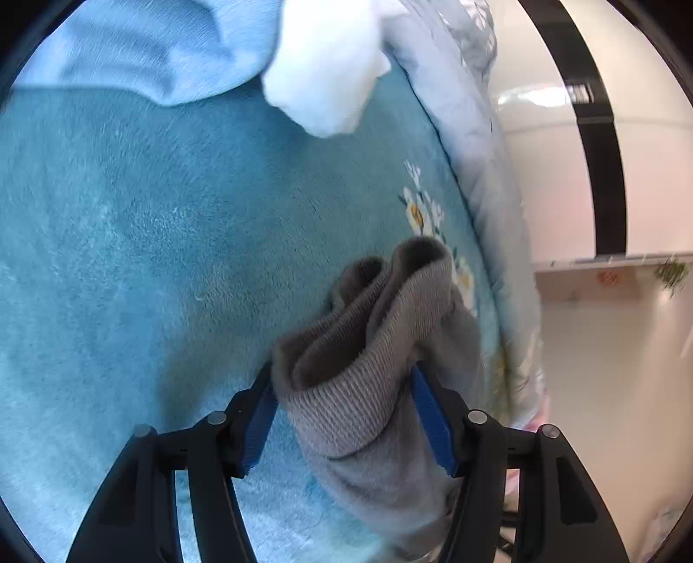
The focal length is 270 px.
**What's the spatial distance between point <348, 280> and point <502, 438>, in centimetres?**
My estimate is 11.2 centimetres.

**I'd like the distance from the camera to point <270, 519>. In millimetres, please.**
Looks like 95 millimetres.

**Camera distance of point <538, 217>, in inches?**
57.0 inches or so.

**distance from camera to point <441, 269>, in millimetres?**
Looks like 129 millimetres.

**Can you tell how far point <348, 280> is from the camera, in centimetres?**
14.9 centimetres, roughly.

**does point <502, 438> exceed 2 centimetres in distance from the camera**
yes

